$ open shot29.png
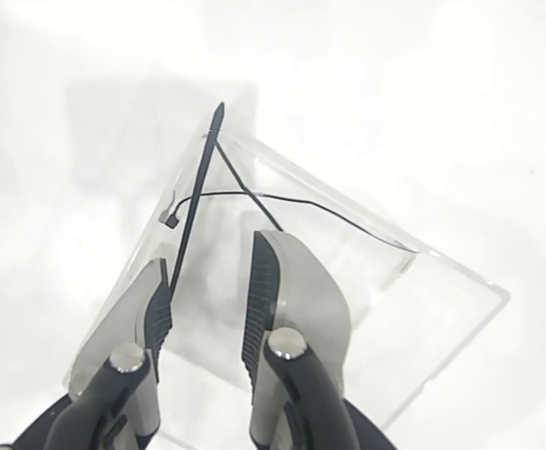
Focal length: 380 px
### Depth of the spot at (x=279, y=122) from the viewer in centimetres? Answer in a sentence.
The depth of the spot at (x=279, y=122) is 13.4 centimetres.

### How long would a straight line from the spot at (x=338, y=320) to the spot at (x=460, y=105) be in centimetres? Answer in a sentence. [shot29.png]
A straight line from the spot at (x=338, y=320) to the spot at (x=460, y=105) would be 8.6 centimetres long.

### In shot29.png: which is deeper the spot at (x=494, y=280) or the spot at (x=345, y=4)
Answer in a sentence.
For the spot at (x=494, y=280) versus the spot at (x=345, y=4), the deeper object is the spot at (x=494, y=280).

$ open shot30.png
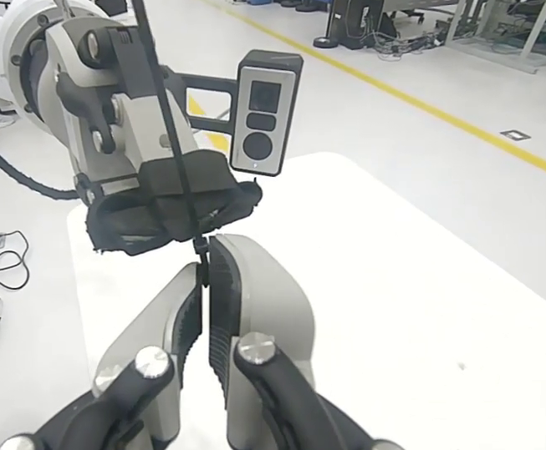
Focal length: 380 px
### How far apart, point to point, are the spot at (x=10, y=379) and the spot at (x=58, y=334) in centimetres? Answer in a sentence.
The spot at (x=10, y=379) and the spot at (x=58, y=334) are 20.2 centimetres apart.

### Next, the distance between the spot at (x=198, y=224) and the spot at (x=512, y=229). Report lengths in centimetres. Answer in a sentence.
The real-world distance between the spot at (x=198, y=224) and the spot at (x=512, y=229) is approximately 198.0 centimetres.

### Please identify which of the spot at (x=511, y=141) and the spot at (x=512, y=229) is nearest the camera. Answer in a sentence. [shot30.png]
Depth-wise, of the spot at (x=511, y=141) and the spot at (x=512, y=229), the nearer is the spot at (x=512, y=229).

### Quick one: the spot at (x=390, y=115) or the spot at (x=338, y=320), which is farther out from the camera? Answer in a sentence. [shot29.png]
Between the spot at (x=390, y=115) and the spot at (x=338, y=320), the one that lies farther from the camera is the spot at (x=390, y=115).

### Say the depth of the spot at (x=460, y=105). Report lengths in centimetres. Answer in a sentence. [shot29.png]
The estimated depth of the spot at (x=460, y=105) from the camera is 13.9 centimetres.

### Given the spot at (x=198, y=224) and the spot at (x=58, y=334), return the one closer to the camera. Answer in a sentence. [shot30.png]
Weighing the spot at (x=198, y=224) against the spot at (x=58, y=334) for camera distance, the nearer is the spot at (x=198, y=224).

